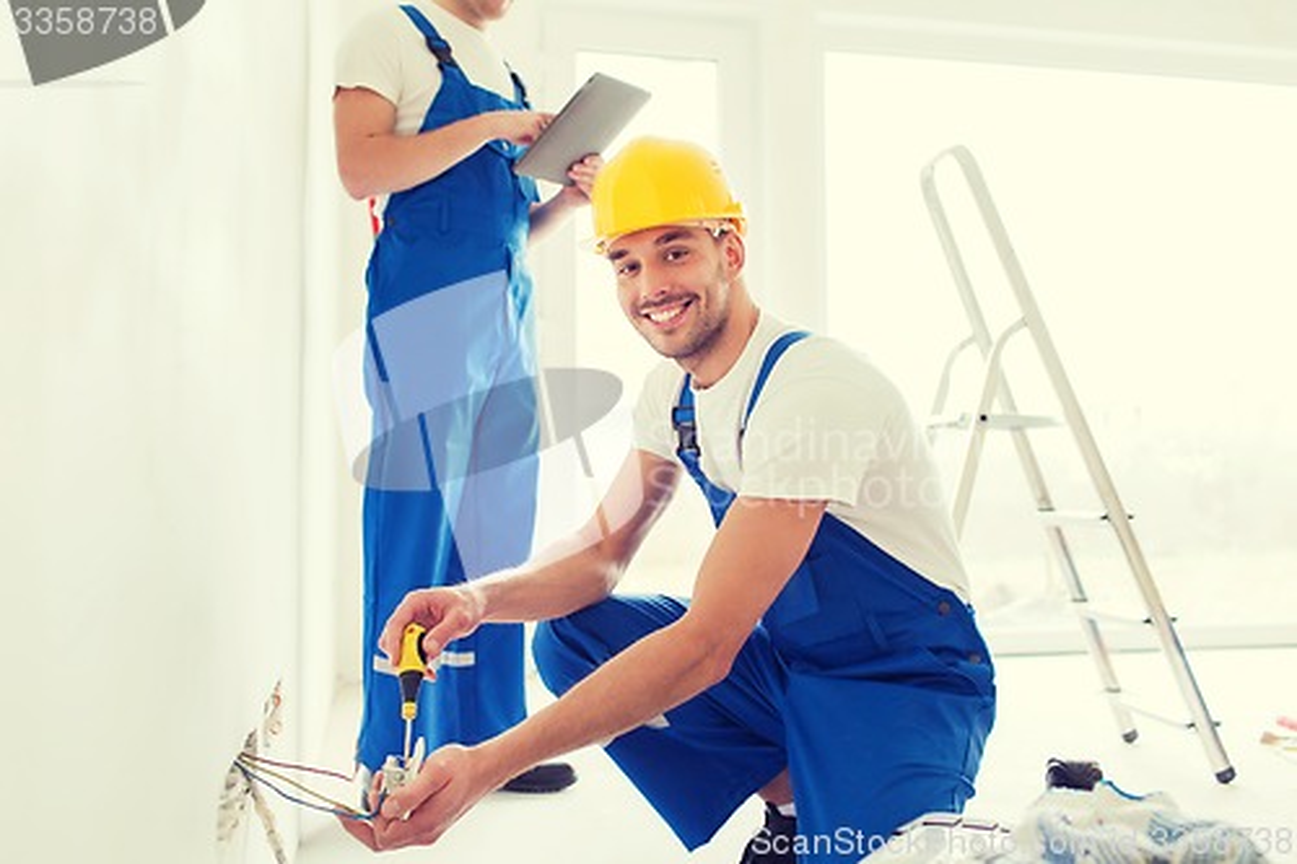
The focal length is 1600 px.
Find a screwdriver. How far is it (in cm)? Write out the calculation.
Position in the image: (411, 678)
Opposite edges: (405, 761), (413, 624)
Apparent span = sqrt((413 - 405)^2 + (761 - 624)^2) = 137 px
Real span ≈ 19.0 cm
Depth = focal length * real span / apparent span = 1600 * 19.0 / 137 = 221.9 cm
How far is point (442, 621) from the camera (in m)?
2.348
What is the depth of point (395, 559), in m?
2.857
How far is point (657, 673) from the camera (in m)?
2.192
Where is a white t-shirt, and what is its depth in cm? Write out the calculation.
Position in the image: (818, 444)
Opposite edges: (662, 364), (953, 528)
Apparent span = sqrt((953 - 662)^2 + (528 - 364)^2) = 334 px
Real span ≈ 51.5 cm
Depth = focal length * real span / apparent span = 1600 * 51.5 / 334 = 246.7 cm
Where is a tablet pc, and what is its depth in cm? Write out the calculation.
Position in the image: (582, 128)
Opposite edges: (527, 175), (631, 84)
Apparent span = sqrt((631 - 527)^2 + (175 - 84)^2) = 138 px
Real span ≈ 25.1 cm
Depth = focal length * real span / apparent span = 1600 * 25.1 / 138 = 291.0 cm
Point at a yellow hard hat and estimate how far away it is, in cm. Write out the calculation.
Position in the image: (660, 190)
Opposite edges: (590, 198), (727, 182)
Apparent span = sqrt((727 - 590)^2 + (198 - 182)^2) = 138 px
Real span ≈ 21.7 cm
Depth = focal length * real span / apparent span = 1600 * 21.7 / 138 = 251.6 cm
